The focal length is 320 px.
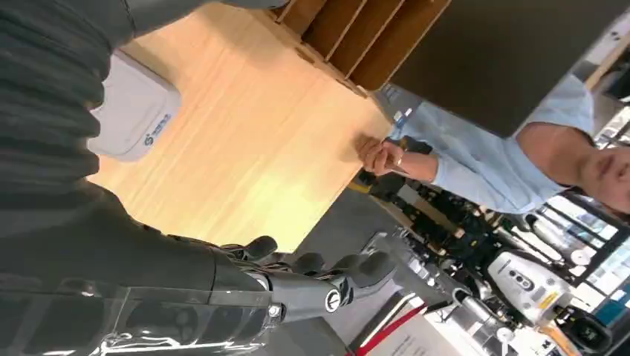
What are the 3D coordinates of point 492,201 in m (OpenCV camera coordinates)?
(0.482, 0.058, 0.865)

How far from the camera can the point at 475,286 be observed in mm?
1940

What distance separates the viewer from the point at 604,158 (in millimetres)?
706

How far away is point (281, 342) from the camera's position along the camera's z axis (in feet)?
4.445

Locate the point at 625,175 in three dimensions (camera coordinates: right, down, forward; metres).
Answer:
(0.652, -0.010, 0.668)

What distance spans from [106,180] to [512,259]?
2.020 metres

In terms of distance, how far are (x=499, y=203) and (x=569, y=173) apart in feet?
0.559

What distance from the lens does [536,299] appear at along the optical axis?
169.2 centimetres

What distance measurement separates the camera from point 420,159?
825 millimetres

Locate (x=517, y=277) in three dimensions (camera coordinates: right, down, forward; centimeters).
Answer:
(111.3, 53.8, 174.9)

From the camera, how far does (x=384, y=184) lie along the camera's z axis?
7.593 ft

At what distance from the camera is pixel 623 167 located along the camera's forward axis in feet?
2.205

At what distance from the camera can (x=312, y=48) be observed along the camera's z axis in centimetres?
26.4

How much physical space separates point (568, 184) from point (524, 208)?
0.385 ft

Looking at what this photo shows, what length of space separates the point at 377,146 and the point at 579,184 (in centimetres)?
53.2

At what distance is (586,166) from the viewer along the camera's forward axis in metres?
0.734
